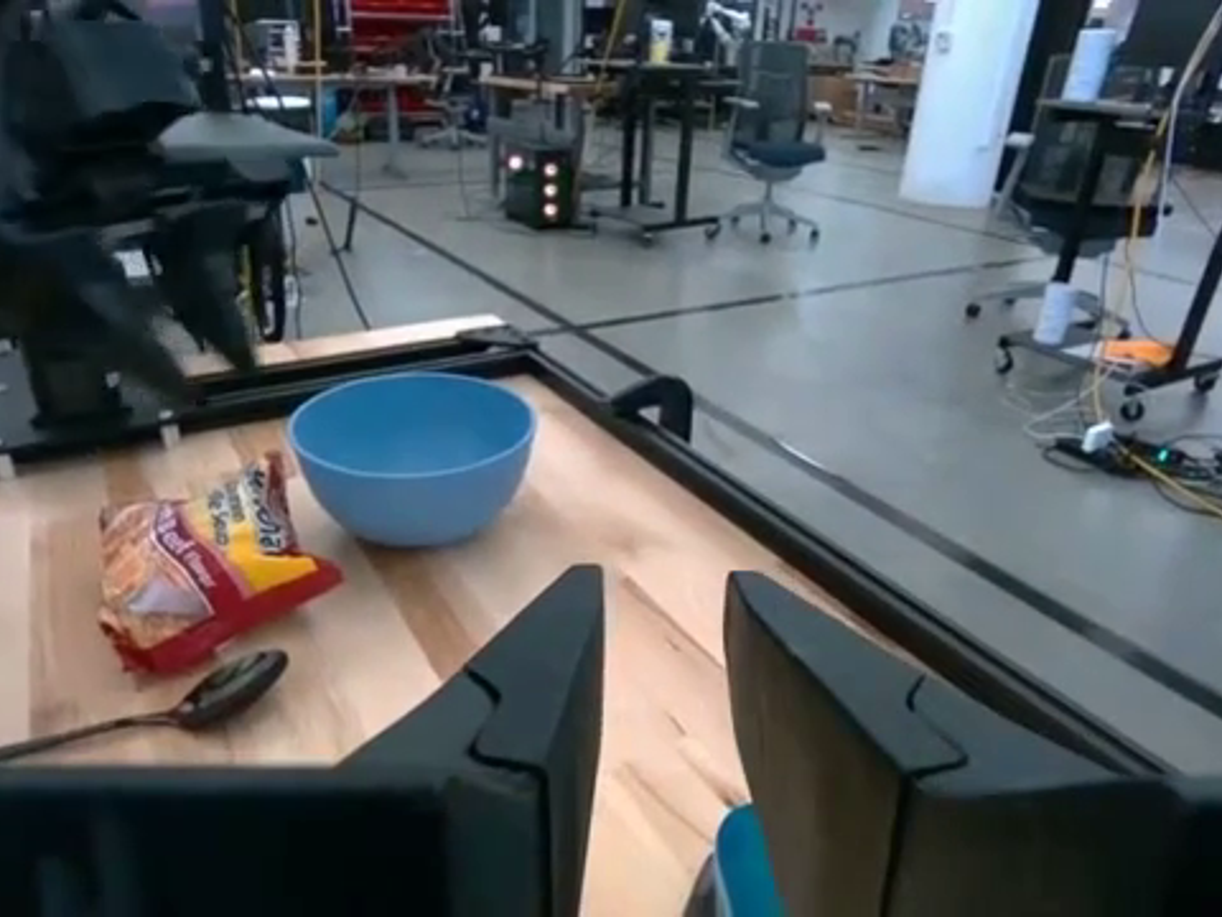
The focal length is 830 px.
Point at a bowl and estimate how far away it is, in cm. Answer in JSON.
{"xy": [413, 441], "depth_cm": 56.9}
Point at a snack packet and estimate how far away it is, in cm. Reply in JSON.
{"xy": [210, 569], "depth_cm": 40.9}
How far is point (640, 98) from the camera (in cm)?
498.8
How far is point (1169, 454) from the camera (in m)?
2.66
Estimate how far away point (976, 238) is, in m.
5.26
